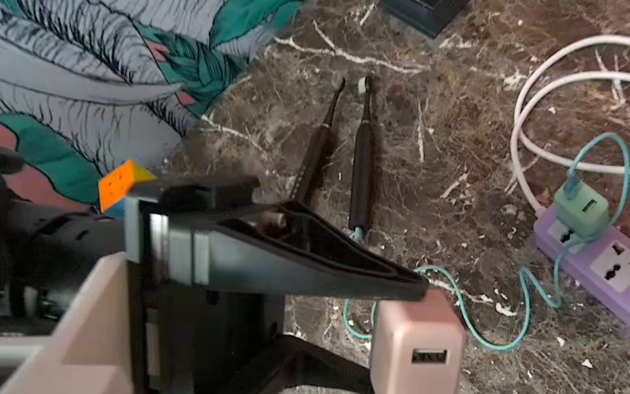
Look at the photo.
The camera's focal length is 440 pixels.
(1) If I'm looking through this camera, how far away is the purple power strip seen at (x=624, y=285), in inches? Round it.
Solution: about 12 in
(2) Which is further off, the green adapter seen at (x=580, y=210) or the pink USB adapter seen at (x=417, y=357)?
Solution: the green adapter
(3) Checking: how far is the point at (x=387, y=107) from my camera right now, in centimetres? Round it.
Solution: about 58 cm
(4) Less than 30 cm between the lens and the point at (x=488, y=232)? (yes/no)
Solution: no
